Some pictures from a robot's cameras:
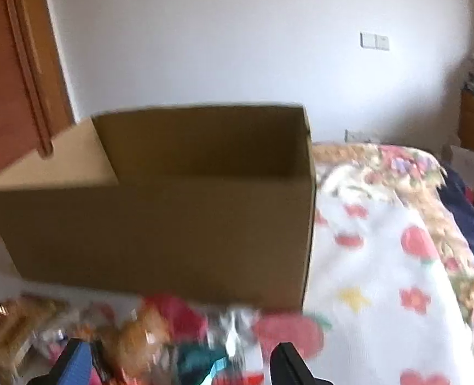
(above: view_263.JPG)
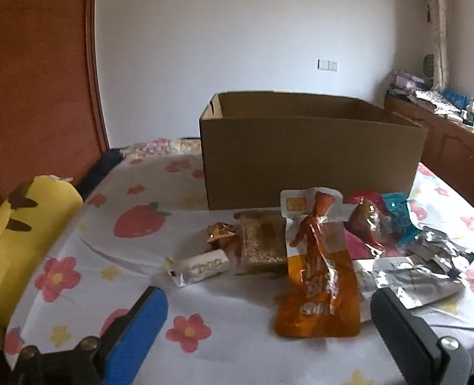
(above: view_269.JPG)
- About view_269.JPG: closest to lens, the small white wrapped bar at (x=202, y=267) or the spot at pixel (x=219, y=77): the small white wrapped bar at (x=202, y=267)
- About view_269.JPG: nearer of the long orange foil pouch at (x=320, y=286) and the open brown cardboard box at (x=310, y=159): the long orange foil pouch
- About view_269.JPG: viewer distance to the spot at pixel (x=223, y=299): 21.2 cm
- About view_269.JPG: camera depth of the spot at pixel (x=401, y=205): 26.3 cm
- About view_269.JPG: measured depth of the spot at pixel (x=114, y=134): 207.5 cm
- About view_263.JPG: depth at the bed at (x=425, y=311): 26.7 cm
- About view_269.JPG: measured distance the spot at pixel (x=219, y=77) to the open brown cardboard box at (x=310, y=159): 183.3 cm
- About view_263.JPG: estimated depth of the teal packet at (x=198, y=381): 19.3 cm
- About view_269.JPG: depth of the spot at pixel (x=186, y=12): 159.4 cm
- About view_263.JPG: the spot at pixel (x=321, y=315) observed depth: 27.1 cm
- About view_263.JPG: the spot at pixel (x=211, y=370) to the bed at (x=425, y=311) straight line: 20.8 cm
